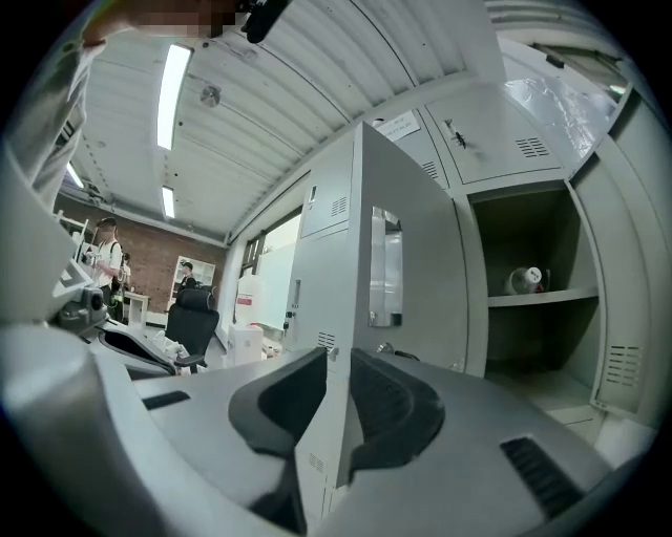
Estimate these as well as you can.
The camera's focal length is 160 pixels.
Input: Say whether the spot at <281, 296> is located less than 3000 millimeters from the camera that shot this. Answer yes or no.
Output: Yes.
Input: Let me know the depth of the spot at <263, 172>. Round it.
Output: 206 centimeters.
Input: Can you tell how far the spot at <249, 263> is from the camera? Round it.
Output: 341 centimeters.
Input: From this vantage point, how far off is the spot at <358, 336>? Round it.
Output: 12 centimeters.
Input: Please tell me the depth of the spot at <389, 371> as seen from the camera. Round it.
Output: 7 centimeters.
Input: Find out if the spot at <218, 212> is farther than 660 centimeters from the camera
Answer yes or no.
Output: No.
